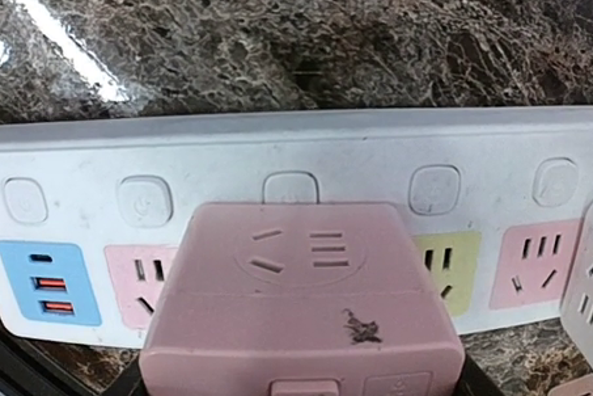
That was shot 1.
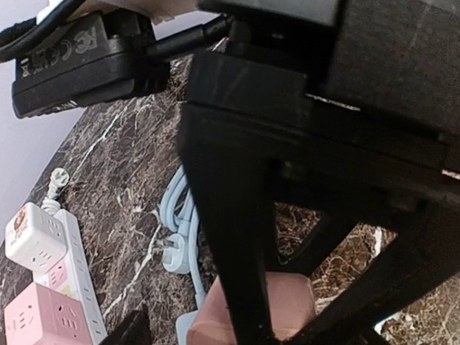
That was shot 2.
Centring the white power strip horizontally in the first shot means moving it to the left.
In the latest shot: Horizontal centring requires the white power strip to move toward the right.
